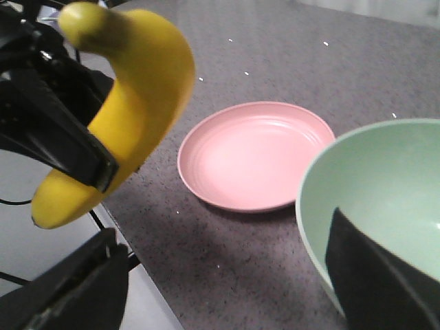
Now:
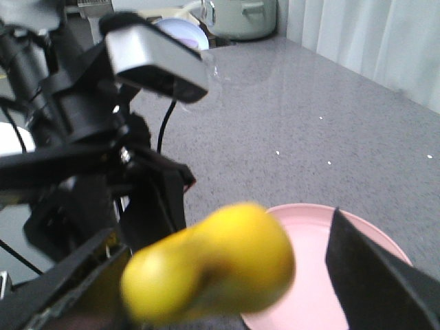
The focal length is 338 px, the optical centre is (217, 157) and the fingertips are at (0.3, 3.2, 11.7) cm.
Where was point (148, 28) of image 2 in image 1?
out of view
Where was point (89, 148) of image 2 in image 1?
[14, 54]
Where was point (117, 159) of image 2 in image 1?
[41, 61]
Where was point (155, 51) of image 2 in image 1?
out of view
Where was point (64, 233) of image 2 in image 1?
[21, 129]
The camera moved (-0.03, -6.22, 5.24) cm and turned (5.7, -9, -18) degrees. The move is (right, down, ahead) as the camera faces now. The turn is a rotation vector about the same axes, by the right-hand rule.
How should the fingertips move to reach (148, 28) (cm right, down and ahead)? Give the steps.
In image 1: out of view, so can't triangulate
Estimated depth ≈ 17.2 cm
Right of the camera = (x − centre x) × depth / focal length = (148 − 217) × 17.2 / 338 = -3.5 cm
Down from the camera = (y − centre y) × depth / focal length = (28 − 157) × 17.2 / 338 = -6.6 cm
From the fingertips = (right, down, depth) − fingertips = (-3.5, -6.6, 17.2) − (0.3, 3.2, 11.7) = (-3.8, -9.8, 5.5) cm
Between the fingers? no
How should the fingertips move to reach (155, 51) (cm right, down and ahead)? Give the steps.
In image 1: out of view, so can't triangulate
Estimated depth ≈ 17.0 cm
Right of the camera = (x − centre x) × depth / focal length = (155 − 217) × 17.0 / 338 = -3.1 cm
Down from the camera = (y − centre y) × depth / focal length = (51 − 157) × 17.0 / 338 = -5.3 cm
From the fingertips = (right, down, depth) − fingertips = (-3.1, -5.3, 17.0) − (0.3, 3.2, 11.7) = (-3.4, -8.5, 5.3) cm
Between the fingers? no
